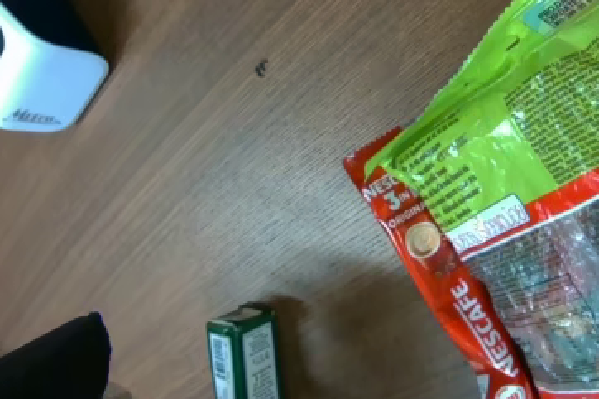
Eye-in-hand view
- Which is more near to the fingers, the packet at (x=563, y=168) or the green box at (x=244, y=333)?
- The packet
